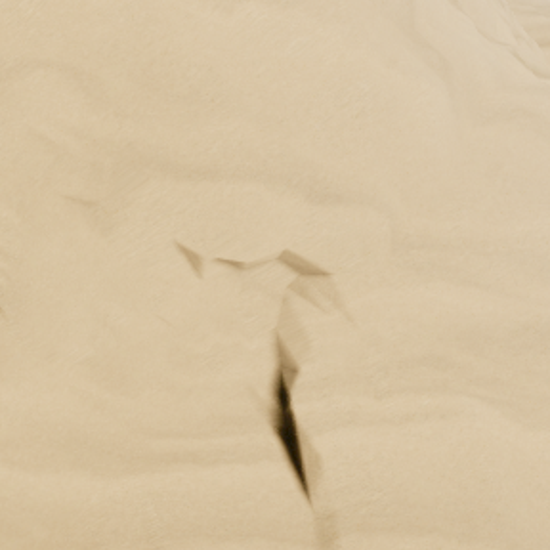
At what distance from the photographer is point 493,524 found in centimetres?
681

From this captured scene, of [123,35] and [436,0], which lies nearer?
[123,35]

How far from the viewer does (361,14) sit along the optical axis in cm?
684

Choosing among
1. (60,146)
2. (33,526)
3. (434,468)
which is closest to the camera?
(60,146)

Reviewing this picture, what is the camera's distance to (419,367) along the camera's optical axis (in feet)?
23.9

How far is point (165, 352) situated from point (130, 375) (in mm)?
509

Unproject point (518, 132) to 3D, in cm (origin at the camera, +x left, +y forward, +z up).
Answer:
(-317, 818, 192)

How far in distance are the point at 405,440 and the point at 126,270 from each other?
368 centimetres

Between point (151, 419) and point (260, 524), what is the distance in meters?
1.81

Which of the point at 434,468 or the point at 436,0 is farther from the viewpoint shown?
the point at 436,0

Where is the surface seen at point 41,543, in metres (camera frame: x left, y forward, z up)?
(2.71, 7.54, -2.96)

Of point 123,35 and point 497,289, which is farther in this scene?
point 497,289

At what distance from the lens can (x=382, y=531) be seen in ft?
22.5

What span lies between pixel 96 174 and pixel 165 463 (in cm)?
350

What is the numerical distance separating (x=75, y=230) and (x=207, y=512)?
345 centimetres

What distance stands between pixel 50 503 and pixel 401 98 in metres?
6.24

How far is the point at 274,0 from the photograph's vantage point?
6632 mm

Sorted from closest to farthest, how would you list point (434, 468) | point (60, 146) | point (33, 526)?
1. point (60, 146)
2. point (434, 468)
3. point (33, 526)

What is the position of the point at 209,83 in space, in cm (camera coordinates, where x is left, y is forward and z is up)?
(75, 671, 221)

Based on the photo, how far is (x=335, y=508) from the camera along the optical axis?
23.2ft

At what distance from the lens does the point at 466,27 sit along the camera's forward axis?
27.5 ft

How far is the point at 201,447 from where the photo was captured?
785 centimetres

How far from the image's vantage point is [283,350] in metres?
7.98
